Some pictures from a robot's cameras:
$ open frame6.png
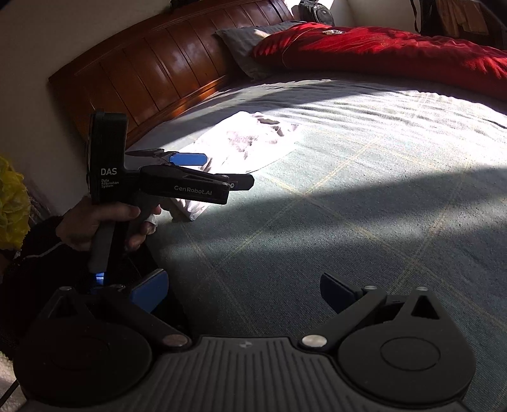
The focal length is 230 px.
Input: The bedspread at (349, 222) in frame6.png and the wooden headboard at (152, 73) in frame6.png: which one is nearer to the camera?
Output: The bedspread, by the look of it.
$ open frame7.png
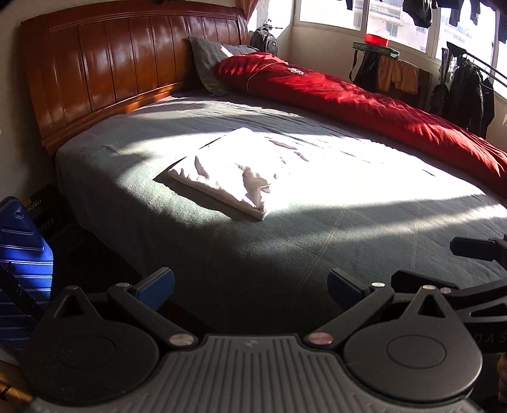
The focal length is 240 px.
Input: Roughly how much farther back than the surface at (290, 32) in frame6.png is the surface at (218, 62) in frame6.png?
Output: Depth difference is 17.0 centimetres.
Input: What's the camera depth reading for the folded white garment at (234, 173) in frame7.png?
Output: 45.6 centimetres or so.
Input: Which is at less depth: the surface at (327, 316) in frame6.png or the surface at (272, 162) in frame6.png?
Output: The surface at (327, 316) in frame6.png is closer.
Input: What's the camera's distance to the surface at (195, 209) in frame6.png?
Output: Approximately 34.2 centimetres.
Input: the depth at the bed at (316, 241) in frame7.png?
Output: Looks like 36.0 centimetres.
